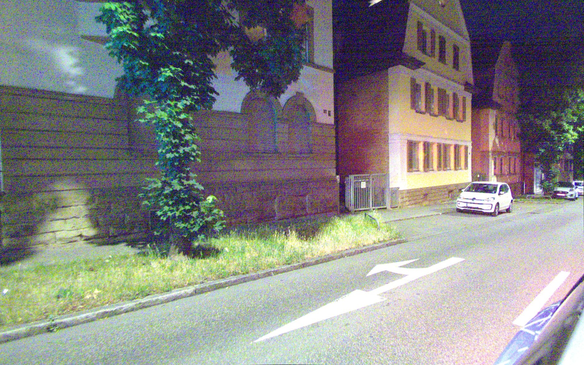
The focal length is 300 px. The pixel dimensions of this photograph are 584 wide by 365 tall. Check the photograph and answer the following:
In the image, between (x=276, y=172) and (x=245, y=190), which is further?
(x=276, y=172)

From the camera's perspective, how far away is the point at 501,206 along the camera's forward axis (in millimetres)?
13486

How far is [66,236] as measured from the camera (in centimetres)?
612

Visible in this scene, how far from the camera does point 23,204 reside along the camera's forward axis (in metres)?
5.66

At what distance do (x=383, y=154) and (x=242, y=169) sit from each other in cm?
907

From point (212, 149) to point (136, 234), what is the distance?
109 inches

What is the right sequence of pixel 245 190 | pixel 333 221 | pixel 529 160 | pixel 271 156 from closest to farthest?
pixel 333 221 < pixel 245 190 < pixel 271 156 < pixel 529 160

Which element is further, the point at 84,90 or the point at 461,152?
the point at 461,152

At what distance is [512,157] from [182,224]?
3095cm

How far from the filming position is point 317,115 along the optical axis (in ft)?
35.8

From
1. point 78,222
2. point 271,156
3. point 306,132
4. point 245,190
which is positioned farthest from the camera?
point 306,132

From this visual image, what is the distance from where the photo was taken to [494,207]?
1310 centimetres

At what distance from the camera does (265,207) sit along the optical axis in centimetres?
946

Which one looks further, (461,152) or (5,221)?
(461,152)

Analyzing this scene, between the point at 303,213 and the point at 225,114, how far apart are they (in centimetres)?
414

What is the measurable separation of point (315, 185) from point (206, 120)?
4.45m

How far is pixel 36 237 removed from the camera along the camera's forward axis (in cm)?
582

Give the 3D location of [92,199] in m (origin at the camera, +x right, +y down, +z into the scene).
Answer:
(-4.13, 0.42, 6.38)

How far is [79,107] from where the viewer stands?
627cm

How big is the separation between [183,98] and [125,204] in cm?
329

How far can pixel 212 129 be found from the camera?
8199mm

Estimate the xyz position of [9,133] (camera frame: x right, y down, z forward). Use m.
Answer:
(-5.14, -0.82, 5.58)

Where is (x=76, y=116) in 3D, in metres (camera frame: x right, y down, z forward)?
(-4.37, -1.23, 6.23)
